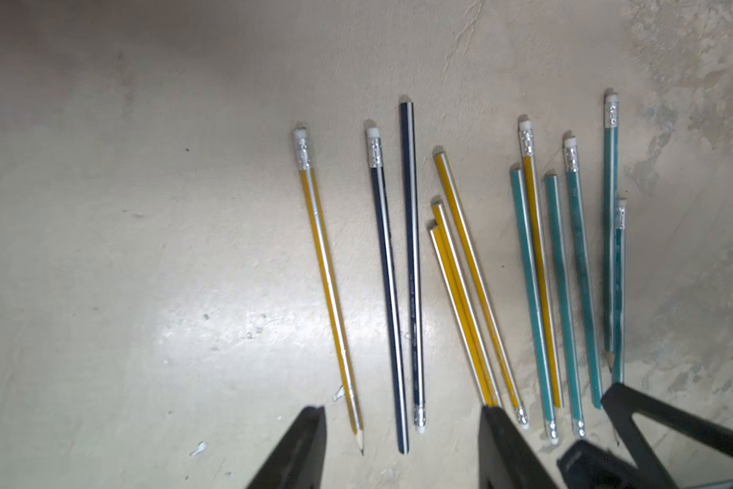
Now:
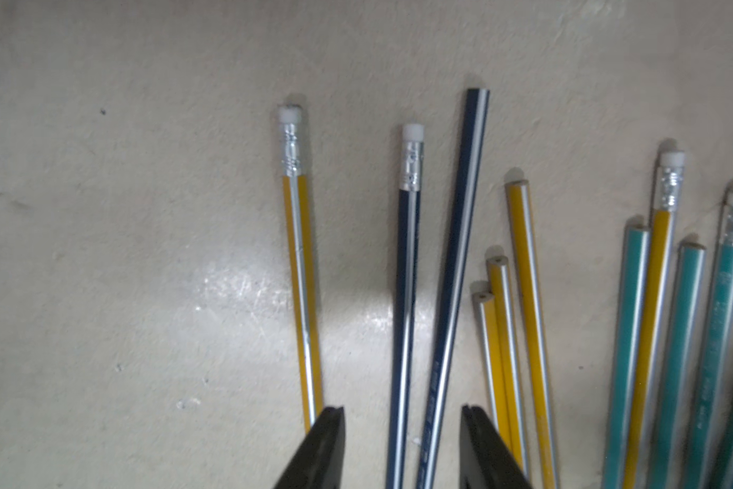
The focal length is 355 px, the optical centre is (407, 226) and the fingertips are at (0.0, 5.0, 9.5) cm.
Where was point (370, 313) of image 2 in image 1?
[365, 251]
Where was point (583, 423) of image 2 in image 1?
[512, 305]
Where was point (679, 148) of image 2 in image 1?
[529, 118]
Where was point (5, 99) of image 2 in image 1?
[128, 151]
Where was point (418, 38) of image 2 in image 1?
[367, 79]
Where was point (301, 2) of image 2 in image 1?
[297, 69]
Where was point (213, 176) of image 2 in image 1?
[257, 179]
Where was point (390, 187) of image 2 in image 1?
[364, 168]
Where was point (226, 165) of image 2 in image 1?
[264, 171]
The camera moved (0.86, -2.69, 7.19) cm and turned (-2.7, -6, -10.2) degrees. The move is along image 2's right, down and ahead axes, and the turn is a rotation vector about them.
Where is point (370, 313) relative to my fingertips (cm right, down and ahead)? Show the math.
In image 1: (365, 251)
Lens distortion: small
Without the rotation = (365, 251) rotated by (2.7, 6, 10.2) degrees = (400, 230)
Shift in y = 230 - 313 = -83 px
Pixels from centre = 230 - 226 = 4 px
Depth = (focal length · move down - pixels from centre · move ahead) / shift = (355 · (-2.69) - 4 · 7.19) / (-83) = (-954.95 - 28.76) / (-83) = -983.71 / (-83) = 11.9 cm
Right of the camera ≈ -1.2 cm
Down from the camera ≈ 2.7 cm
From the fingertips = (right, down, depth) - fingertips = (-1.2, 2.7, 11.9) - (0.0, 5.0, 9.5) = (-1.2, -2.3, 2.4) cm
Between the fingers? no
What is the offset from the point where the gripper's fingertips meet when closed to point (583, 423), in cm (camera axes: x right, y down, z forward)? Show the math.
In image 1: (512, 305)
Lens distortion: small
Without the rotation = (512, 305) rotated by (2.7, 6, 10.2) degrees = (537, 311)
Shift in y = 311 - 423 = -112 px
Pixels from centre = 311 - 226 = 85 px
Depth = (focal length · move down - pixels from centre · move ahead) / shift = (355 · (-2.69) - 85 · 7.19) / (-112) = (-954.95 - 611.15) / (-112) = -1566.1 / (-112) = 14.0 cm
Right of the camera ≈ 7.0 cm
Down from the camera ≈ 7.3 cm
From the fingertips = (right, down, depth) - fingertips = (7.0, 7.3, 14.0) - (0.0, 5.0, 9.5) = (7.0, 2.3, 4.5) cm
Between the fingers? no
